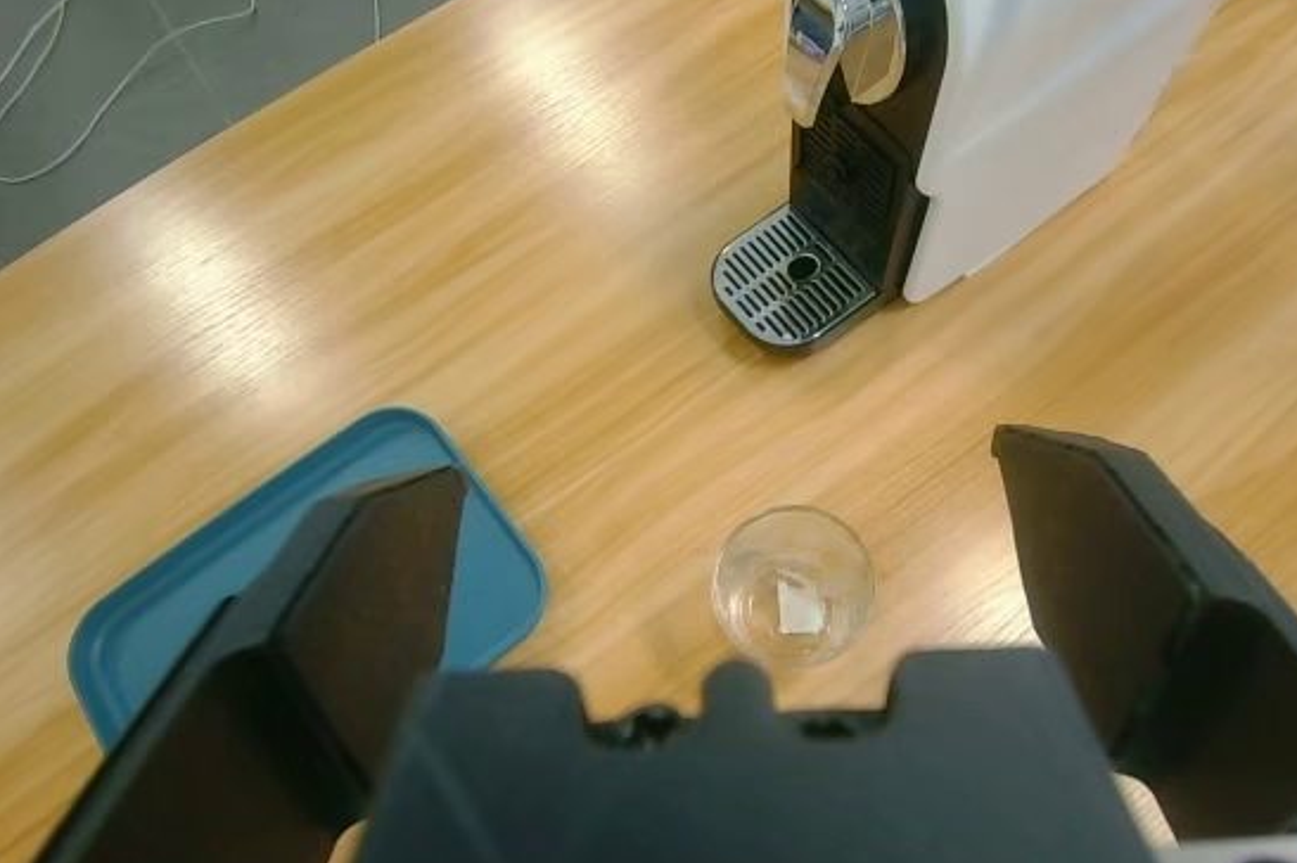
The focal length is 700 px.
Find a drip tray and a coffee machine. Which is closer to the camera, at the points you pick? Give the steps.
Drip tray: at (788, 288), depth ≈ 41.5 cm
Coffee machine: at (982, 50), depth ≈ 26.1 cm
Depths: 26.1 < 41.5
Answer: coffee machine
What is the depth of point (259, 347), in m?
0.45
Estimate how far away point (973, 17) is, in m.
0.25
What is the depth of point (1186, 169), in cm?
45.5
